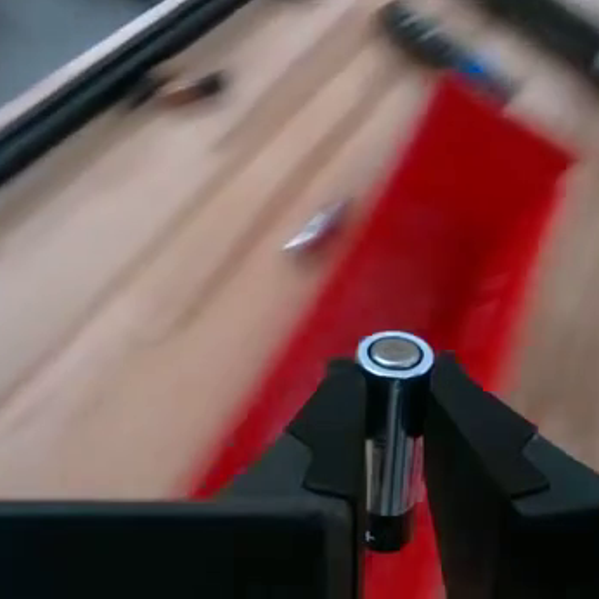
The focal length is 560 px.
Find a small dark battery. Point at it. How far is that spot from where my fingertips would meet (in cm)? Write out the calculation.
Where the fingertips would meet: pixel (400, 390), depth ≈ 11.0 cm
Small dark battery: pixel (392, 355), depth ≈ 10.1 cm
Forward = object depth − fingertip depth = 10.1 − 11.0 = -0.9 cm
Right of the fingertips ≈ -0.2 cm
Down from the fingertips ≈ -0.8 cm
Straight-line distance = √(forward² + right² + down²) = √((-0.9)² + (-0.2)² + (-0.8)²) = 1.2 cm
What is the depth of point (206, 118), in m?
0.40
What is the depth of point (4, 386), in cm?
28.8
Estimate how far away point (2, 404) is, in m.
0.28
